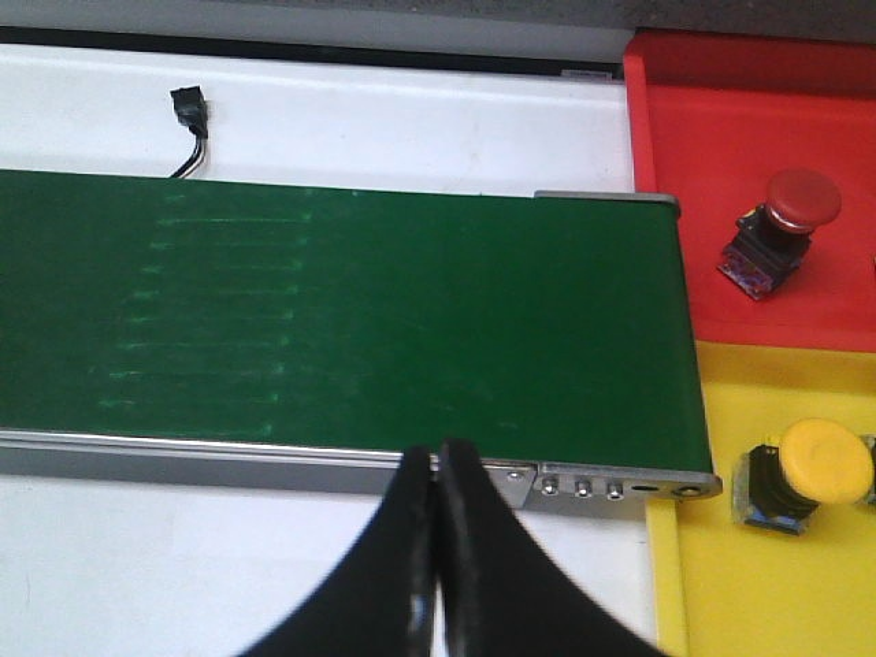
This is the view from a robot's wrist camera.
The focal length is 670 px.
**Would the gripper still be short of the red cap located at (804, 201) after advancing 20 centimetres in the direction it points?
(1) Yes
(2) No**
1

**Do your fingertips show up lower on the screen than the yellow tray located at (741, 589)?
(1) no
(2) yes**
1

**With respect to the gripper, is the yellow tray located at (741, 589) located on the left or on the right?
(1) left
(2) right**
2

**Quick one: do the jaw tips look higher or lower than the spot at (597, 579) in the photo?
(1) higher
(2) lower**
1

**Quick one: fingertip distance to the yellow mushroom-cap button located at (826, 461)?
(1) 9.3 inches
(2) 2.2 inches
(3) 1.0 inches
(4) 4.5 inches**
1

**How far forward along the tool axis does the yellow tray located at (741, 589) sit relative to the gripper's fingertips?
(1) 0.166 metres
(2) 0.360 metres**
1

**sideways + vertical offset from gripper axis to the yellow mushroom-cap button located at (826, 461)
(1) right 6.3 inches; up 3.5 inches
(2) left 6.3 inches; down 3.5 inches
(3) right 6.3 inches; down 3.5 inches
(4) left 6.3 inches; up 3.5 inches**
3

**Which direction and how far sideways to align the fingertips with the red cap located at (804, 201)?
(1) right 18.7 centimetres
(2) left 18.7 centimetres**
1

